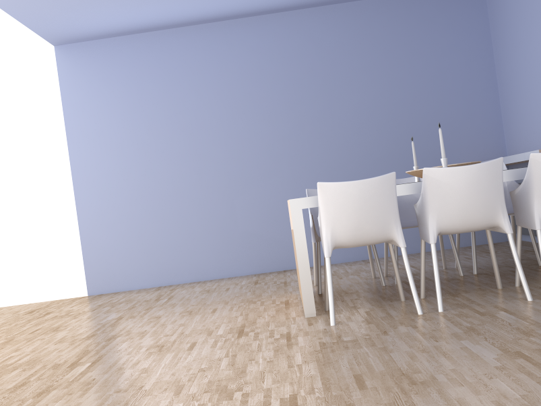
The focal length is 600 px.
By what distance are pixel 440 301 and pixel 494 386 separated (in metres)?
1.30

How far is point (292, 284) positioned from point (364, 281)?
2.23 feet

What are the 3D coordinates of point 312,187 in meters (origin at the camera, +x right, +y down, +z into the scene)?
(0.45, -0.16, 6.30)

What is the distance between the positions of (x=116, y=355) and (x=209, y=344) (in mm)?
518

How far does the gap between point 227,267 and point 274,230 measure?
0.63 meters

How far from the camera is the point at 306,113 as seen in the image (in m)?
6.31

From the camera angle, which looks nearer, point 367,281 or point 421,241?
point 421,241

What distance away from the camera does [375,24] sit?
20.7 ft

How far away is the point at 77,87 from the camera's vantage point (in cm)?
635

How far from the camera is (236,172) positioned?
20.7ft

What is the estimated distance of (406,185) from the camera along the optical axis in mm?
3588

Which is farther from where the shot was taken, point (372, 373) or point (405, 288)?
point (405, 288)

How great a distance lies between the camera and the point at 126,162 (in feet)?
20.8

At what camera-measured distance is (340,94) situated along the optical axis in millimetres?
6298

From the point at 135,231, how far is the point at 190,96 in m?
1.56

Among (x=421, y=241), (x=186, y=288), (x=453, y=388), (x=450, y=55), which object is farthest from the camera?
(x=450, y=55)

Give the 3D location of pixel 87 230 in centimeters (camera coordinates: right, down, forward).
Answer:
(-196, 30, 634)

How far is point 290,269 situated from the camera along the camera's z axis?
6306 mm

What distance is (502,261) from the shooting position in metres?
4.88

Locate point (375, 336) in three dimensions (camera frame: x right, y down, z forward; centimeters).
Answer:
(51, 65, 290)

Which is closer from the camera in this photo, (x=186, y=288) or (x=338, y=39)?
(x=186, y=288)

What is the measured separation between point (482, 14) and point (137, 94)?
12.1 feet

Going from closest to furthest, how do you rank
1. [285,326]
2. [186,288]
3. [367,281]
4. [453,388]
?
[453,388] < [285,326] < [367,281] < [186,288]
